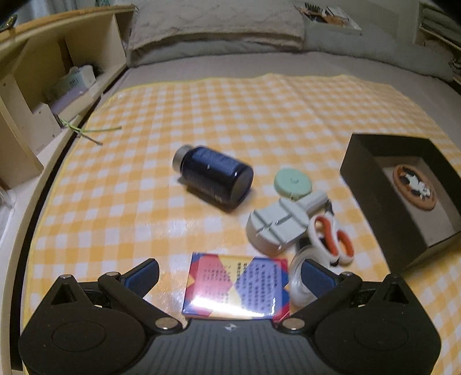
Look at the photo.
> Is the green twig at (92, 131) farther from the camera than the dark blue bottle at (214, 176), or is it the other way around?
The green twig.
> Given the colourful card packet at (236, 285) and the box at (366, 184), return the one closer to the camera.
The colourful card packet.
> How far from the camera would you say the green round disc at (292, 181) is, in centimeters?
26.6 centimeters.
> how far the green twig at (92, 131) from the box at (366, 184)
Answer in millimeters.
502 millimeters.
